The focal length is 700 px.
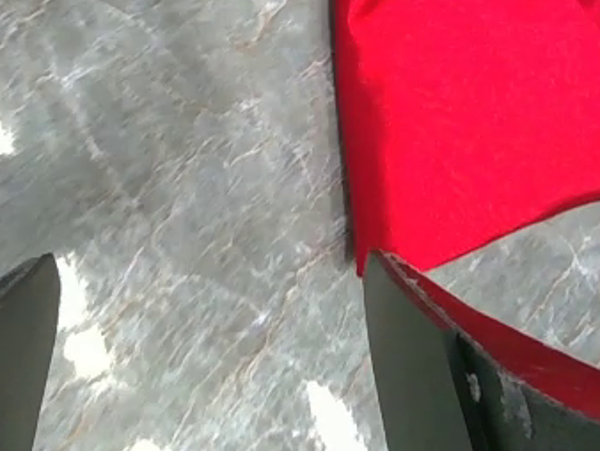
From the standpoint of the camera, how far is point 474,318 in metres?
0.109

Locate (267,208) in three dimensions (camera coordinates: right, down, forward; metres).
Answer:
(-0.010, -0.005, 0.212)

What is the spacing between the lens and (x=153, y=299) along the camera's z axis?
0.191 metres

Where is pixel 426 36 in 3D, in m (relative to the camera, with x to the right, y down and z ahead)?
(0.042, -0.064, 0.236)

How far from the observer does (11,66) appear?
0.152m

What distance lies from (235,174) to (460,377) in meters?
0.118

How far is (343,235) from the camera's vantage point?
9.32 inches

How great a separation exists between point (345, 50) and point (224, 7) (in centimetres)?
4.4

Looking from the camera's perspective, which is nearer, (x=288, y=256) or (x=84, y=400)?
(x=84, y=400)

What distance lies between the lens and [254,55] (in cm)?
19.8

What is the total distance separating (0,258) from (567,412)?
131 millimetres

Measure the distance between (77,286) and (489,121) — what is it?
162 millimetres

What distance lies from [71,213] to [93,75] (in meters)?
0.035

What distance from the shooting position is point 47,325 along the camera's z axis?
0.136 m

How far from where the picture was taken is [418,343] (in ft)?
0.374

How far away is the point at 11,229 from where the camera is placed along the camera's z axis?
160mm

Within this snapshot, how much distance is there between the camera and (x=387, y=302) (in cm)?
13.4

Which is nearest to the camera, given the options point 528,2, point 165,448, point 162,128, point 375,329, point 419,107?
point 375,329

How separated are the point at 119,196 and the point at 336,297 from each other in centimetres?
9.1

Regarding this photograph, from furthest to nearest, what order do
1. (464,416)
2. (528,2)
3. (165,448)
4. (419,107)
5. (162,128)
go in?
(528,2)
(419,107)
(165,448)
(162,128)
(464,416)

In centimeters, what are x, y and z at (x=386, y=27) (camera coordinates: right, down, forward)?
(2.7, -6.3, 22.3)

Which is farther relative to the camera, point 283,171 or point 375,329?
point 283,171

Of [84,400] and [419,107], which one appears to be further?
[419,107]
